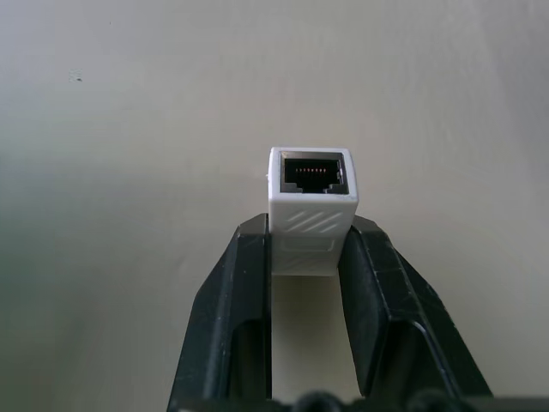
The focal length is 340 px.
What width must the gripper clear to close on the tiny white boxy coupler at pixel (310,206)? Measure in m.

~0.020 m

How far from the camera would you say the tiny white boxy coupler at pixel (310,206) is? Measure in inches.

~3.1 in

